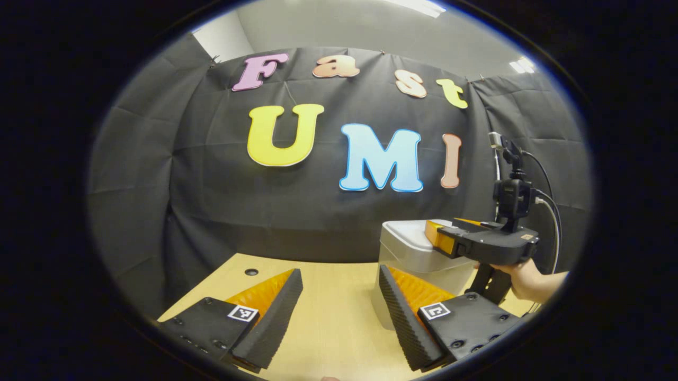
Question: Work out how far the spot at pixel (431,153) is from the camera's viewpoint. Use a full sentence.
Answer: The distance from the camera to the spot at pixel (431,153) is 70.3 cm.

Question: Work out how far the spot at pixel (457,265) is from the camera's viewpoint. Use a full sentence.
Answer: The distance from the camera to the spot at pixel (457,265) is 22.8 cm.

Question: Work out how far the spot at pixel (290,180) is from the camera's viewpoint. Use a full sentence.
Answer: The distance from the camera to the spot at pixel (290,180) is 69.5 cm.

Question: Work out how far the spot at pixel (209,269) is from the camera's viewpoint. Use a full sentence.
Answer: The distance from the camera to the spot at pixel (209,269) is 66.8 cm.

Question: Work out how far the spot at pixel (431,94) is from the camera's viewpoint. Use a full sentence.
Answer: The distance from the camera to the spot at pixel (431,94) is 69.5 cm.

